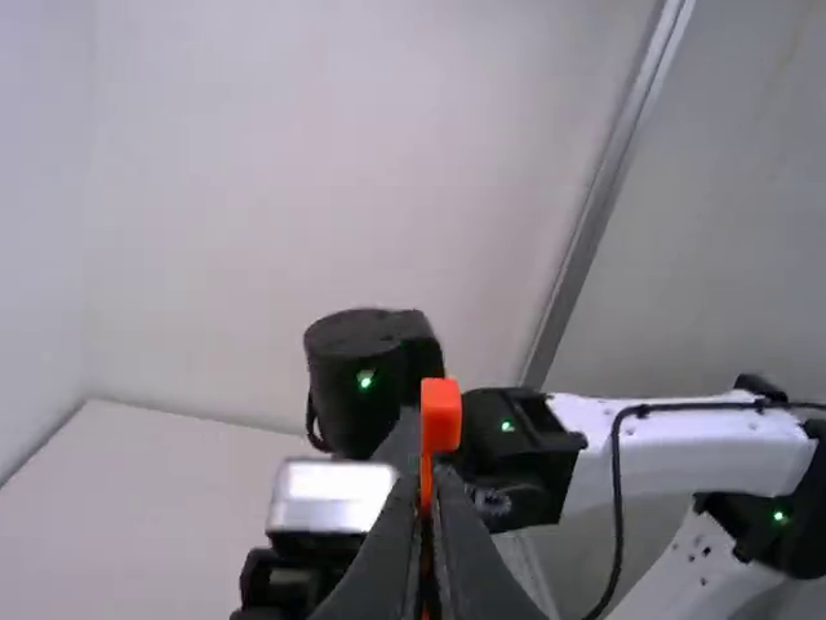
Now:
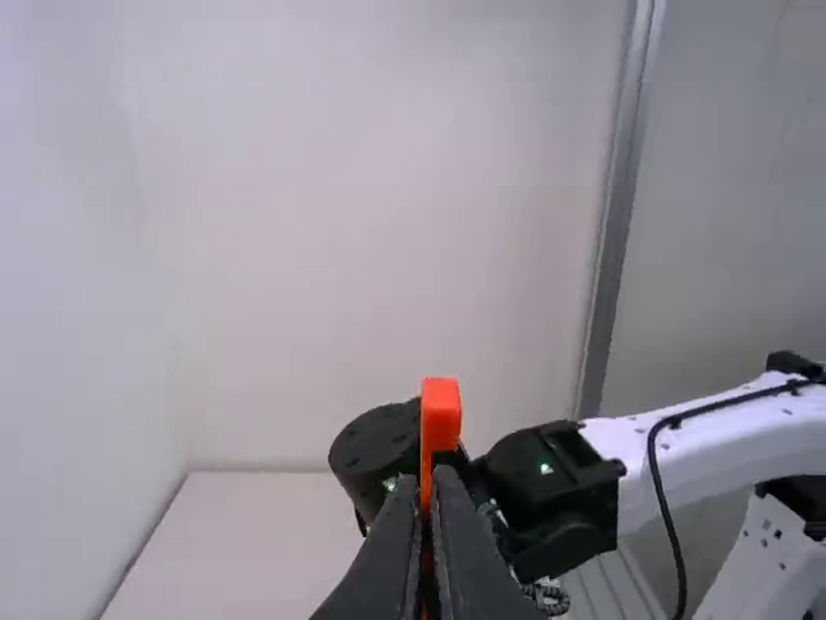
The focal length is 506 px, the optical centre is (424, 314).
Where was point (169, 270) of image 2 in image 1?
[109, 168]
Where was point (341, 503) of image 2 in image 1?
[254, 457]
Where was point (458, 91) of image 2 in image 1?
[468, 49]
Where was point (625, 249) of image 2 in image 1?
[595, 252]
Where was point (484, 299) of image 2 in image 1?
[446, 273]
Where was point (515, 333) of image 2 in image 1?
[470, 315]
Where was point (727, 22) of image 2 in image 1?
[738, 50]
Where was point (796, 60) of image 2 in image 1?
[789, 105]
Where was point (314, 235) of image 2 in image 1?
[282, 167]
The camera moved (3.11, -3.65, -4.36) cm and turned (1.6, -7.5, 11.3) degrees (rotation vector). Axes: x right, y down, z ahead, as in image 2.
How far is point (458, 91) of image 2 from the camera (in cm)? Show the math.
Same point in image 1: (468, 49)
Lens distortion: small
Corrected for the turn = (468, 49) rotated by (-1.6, 7.5, -11.3) degrees = (482, 53)
Parallax in y = 53 - 91 = -38 px
Pixels from centre = 53 - 314 = -261 px
Depth = (focal length * move down - pixels from centre * move ahead) / parallax = (506 * (-3.65) - (-261) * (-4.36)) / (-38) = (-1846.9 - 1137.96) / (-38) = -2984.86 / (-38) = 78.5 cm
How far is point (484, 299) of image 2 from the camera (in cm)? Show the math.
Same point in image 1: (446, 273)
Lens distortion: small
Corrected for the turn = (446, 273) rotated by (-1.6, 7.5, -11.3) degrees = (505, 277)
Parallax in y = 277 - 299 = -22 px
Pixels from centre = 277 - 314 = -37 px
Depth = (focal length * move down - pixels from centre * move ahead) / parallax = (506 * (-3.65) - (-37) * (-4.36)) / (-22) = (-1846.9 - 161.32) / (-22) = -2008.22 / (-22) = 91.3 cm
